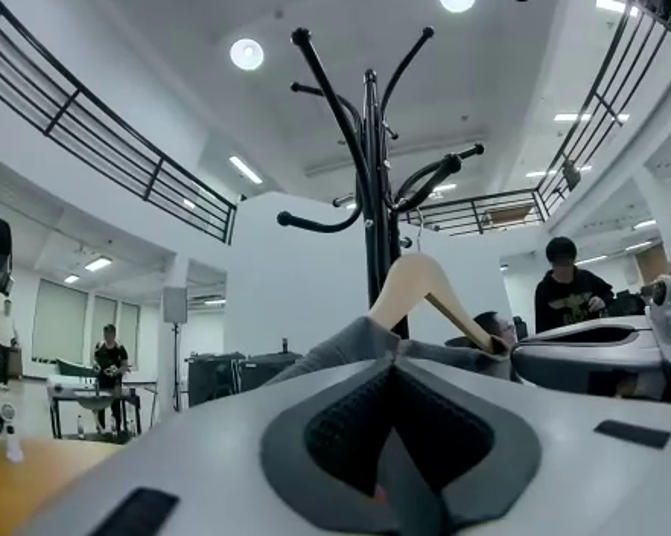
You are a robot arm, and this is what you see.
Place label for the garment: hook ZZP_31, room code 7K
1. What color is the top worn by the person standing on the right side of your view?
The person on the right is wearing a black top.
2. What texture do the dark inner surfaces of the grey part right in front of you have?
A fine, bumpy, dotted texture
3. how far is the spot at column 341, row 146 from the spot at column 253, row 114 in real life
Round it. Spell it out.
Seven feet.
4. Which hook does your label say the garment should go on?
Hook ZZP_31
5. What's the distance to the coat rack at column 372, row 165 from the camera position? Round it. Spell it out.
One foot.
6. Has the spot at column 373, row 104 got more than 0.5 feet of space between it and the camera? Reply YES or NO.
YES.
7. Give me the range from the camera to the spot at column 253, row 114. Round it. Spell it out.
Thirteen feet.
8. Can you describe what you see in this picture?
A black coat rack stands in a bright white room with a grey garment on a light wooden hanger in front of it, while a few people are in the background and black railings run along the upper level.
